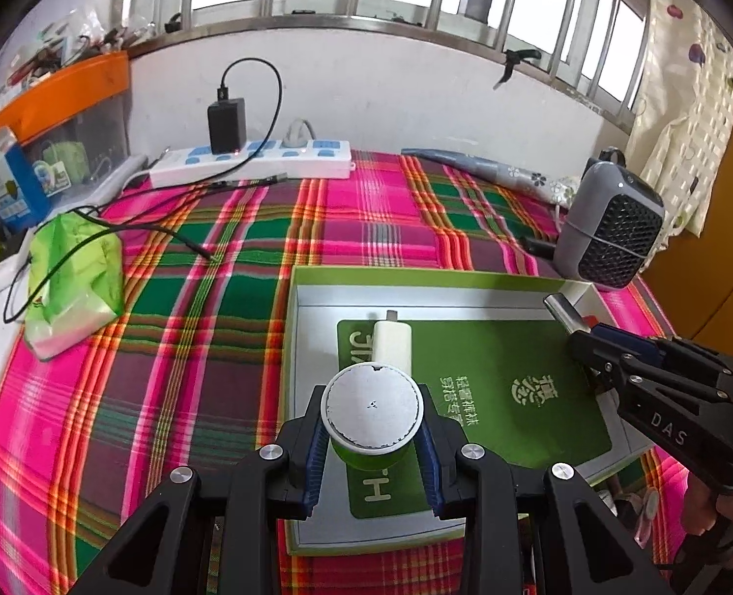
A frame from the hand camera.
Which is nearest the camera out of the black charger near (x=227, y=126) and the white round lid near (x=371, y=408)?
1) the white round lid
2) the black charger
1
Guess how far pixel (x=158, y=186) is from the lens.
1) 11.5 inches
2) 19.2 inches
1
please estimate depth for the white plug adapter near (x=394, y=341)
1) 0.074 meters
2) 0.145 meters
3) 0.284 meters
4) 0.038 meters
2
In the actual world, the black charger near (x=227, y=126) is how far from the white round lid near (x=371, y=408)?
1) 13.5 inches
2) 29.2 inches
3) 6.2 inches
1
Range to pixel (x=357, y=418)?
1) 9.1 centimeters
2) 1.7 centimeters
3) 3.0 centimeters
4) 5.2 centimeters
1
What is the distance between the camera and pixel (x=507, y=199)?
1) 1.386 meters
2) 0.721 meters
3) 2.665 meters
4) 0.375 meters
4
